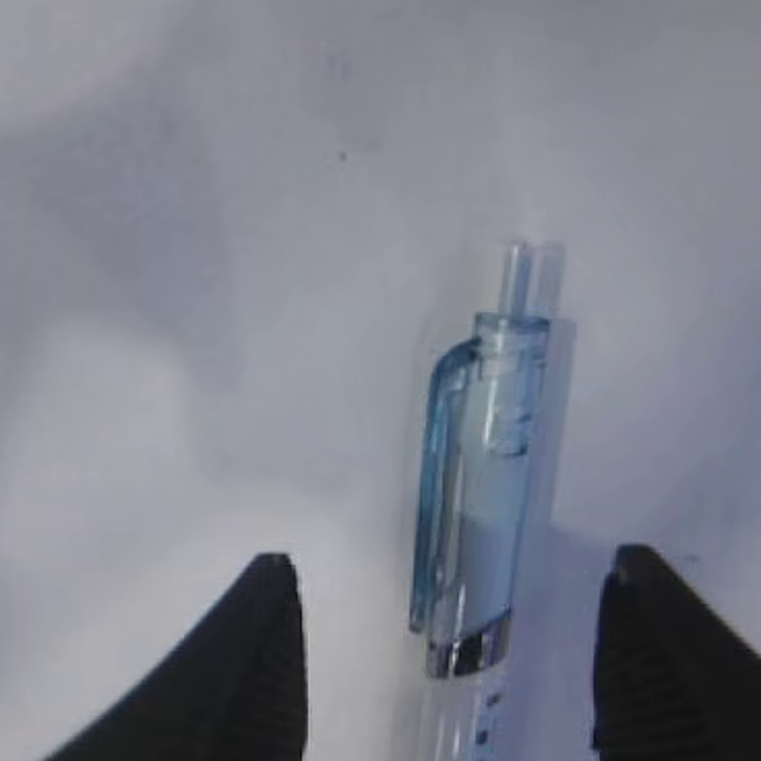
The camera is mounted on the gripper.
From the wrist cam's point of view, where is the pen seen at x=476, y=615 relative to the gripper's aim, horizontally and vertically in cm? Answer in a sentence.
The move is 0.5 cm right and 1.9 cm down.
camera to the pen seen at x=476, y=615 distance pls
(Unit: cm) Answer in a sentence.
I'd say 14.5 cm.
